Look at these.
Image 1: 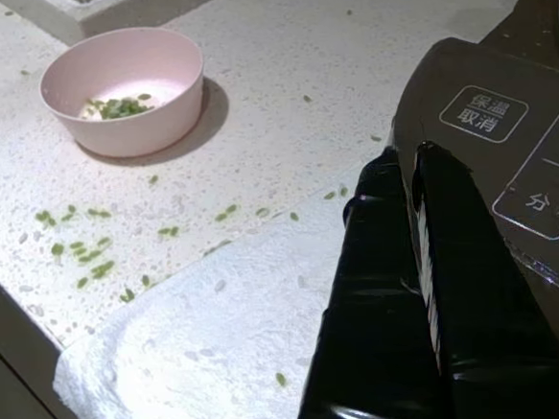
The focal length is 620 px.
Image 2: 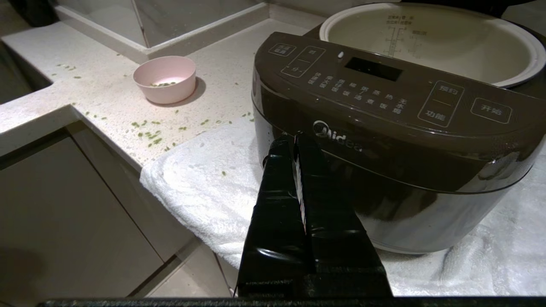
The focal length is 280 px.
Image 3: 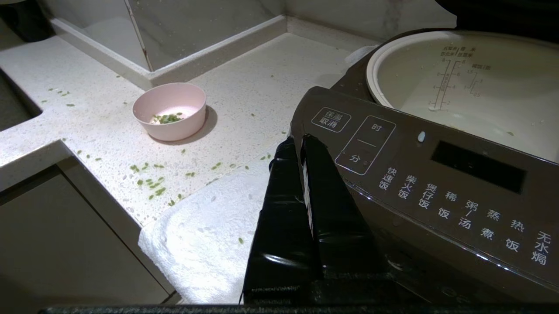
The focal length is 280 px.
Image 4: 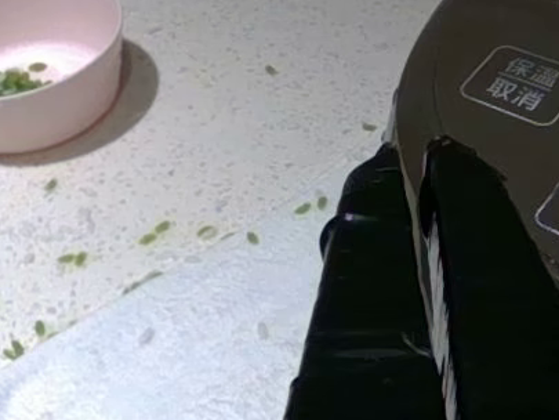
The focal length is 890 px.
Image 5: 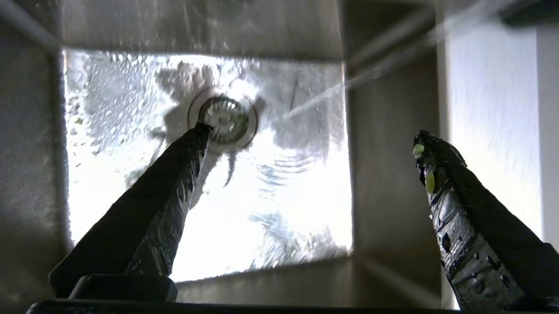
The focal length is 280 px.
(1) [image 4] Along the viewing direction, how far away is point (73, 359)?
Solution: 14.6 in
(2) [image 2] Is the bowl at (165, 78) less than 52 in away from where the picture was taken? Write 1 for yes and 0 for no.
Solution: 1
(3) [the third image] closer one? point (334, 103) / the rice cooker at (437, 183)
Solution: The rice cooker at (437, 183)
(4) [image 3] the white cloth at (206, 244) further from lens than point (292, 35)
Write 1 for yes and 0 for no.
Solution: 0
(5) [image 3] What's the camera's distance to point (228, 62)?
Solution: 25.4 in
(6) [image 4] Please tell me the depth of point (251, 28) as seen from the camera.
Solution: 21.1 in
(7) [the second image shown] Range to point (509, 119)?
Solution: 7.0 in
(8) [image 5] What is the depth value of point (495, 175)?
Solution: 14.8 in
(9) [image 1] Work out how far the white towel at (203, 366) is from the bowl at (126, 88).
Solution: 10.8 in
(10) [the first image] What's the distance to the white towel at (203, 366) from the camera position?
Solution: 13.4 in
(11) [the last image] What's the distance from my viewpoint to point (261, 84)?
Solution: 19.3 in
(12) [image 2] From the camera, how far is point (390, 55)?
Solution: 17.5 in
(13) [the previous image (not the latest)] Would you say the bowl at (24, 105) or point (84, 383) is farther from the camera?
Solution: The bowl at (24, 105)
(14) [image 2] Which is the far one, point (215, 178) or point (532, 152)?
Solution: Point (215, 178)
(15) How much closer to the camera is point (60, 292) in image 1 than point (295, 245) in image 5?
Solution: 4.5 in
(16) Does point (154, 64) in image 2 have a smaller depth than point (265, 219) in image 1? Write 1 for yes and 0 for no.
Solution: 0
